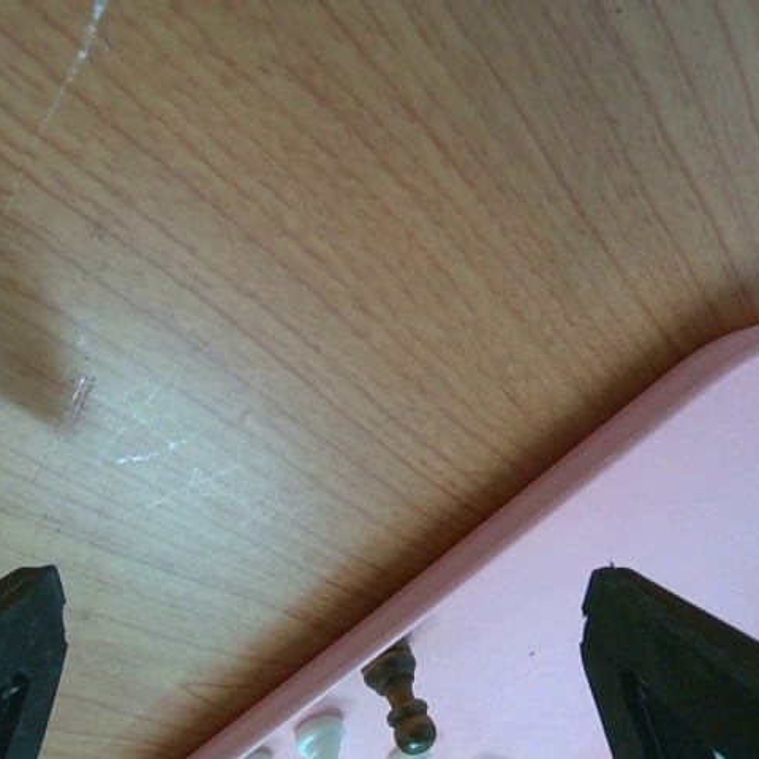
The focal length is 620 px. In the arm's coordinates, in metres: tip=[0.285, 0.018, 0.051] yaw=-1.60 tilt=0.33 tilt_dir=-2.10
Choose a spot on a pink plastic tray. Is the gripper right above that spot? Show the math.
Pink plastic tray: at (699, 490)
Spot straight below the gripper: (268, 447)
Offset right in the image ≈ 0.124 m
Offset up in the image ≈ -0.043 m
Image right, in the arm's axes = (cos(yaw), sin(yaw)) = (cos(-1.60), sin(-1.60)) = (-0.029, -1.000)
Image up, in the arm's axes = (-sin(yaw), cos(yaw)) = (1.000, -0.029)
Move = offset right × image right + offset up × image up = 0.124 × (-0.029, -1.000) + (-0.043) × (1.000, -0.029) = (-0.047, -0.123) m
Target = tip + move = (0.285, 0.018) + (-0.047, -0.123) = (0.238, -0.105) m
Distance to move = √((-0.047)² + (-0.123)²) = 0.132 m
Lined up (within 0.02 m)? 0.132 ≥ 0.02, so no
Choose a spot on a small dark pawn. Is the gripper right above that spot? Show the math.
Small dark pawn: at (391, 672)
Spot straight below the gripper: (268, 447)
Offset right in the image ≈ 0.028 m
Offset up in the image ≈ -0.078 m
Image right, in the arm's axes = (cos(yaw), sin(yaw)) = (cos(-1.60), sin(-1.60)) = (-0.029, -1.000)
Image up, in the arm's axes = (-sin(yaw), cos(yaw)) = (1.000, -0.029)
Move = offset right × image right + offset up × image up = 0.028 × (-0.029, -1.000) + (-0.078) × (1.000, -0.029) = (-0.079, -0.026) m
Target = tip + move = (0.285, 0.018) + (-0.079, -0.026) = (0.206, -0.008) m
Distance to move = √((-0.079)² + (-0.026)²) = 0.083 m
Lined up (within 0.02 m)? 0.083 ≥ 0.02, so no
